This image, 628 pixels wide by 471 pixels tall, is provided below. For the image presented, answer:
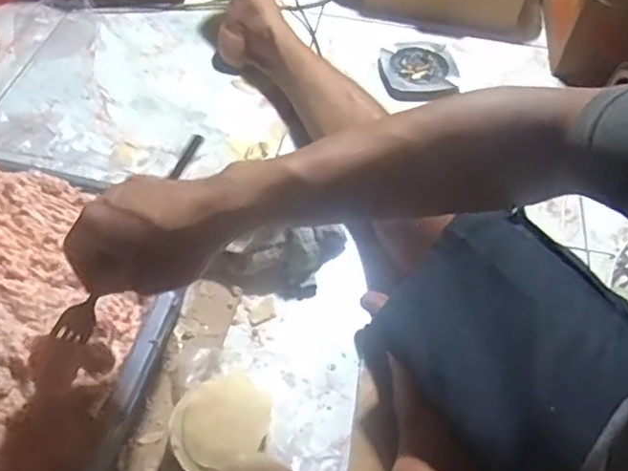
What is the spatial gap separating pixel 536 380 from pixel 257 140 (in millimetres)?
461

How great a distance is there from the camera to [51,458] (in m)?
0.472

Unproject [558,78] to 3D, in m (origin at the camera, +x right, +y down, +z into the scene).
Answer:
(0.382, -0.245, 0.945)

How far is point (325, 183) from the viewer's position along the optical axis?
39.0cm

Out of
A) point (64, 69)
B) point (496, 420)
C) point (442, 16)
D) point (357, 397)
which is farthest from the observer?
point (442, 16)

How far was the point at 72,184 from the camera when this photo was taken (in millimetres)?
621

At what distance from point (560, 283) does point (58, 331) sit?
0.423m

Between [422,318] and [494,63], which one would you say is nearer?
[422,318]

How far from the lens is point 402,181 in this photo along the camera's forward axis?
16.06 inches

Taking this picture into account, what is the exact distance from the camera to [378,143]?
0.393 metres

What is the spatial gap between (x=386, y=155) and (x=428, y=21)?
27.87 inches

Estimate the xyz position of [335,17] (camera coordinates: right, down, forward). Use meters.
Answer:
(0.036, -0.360, 0.999)

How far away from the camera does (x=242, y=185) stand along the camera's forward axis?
387mm

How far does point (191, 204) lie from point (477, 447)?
30.4 centimetres

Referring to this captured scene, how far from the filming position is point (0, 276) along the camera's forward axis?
0.535 meters

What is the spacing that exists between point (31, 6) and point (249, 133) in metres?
0.445

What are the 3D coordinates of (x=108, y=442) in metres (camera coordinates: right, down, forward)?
(-0.155, 0.155, 0.495)

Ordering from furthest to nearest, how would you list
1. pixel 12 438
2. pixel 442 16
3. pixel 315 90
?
pixel 442 16
pixel 315 90
pixel 12 438

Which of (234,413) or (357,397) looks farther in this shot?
(357,397)

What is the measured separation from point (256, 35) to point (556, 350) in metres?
0.578

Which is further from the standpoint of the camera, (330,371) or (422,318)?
(330,371)

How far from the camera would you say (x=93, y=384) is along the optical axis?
20.10 inches

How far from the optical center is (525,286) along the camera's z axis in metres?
0.576
